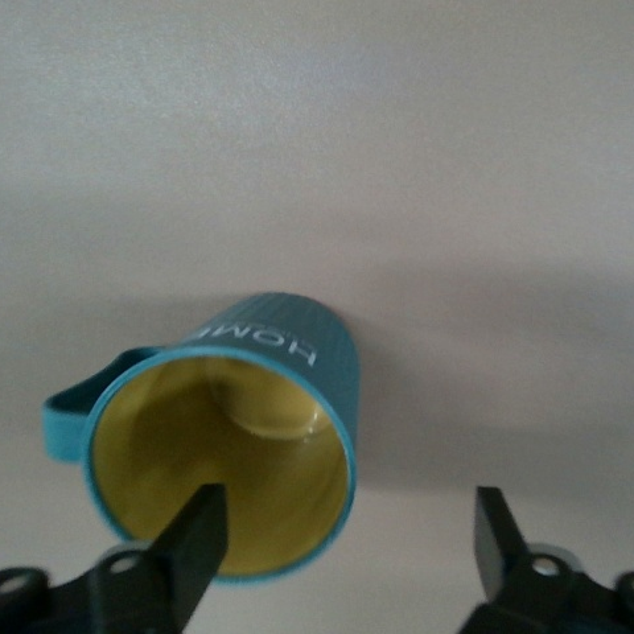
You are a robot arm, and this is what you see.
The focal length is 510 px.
Compute the depth of the cup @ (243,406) in camera coordinates. Use cm. Digits only.
25.1
In which direction and by how much should the end effector translate sideways to align with the cup in cm?
6.0 left
Quick one: in the hand's frame, is the cup up or down from the tool line, and how far in cm?
0.7 up
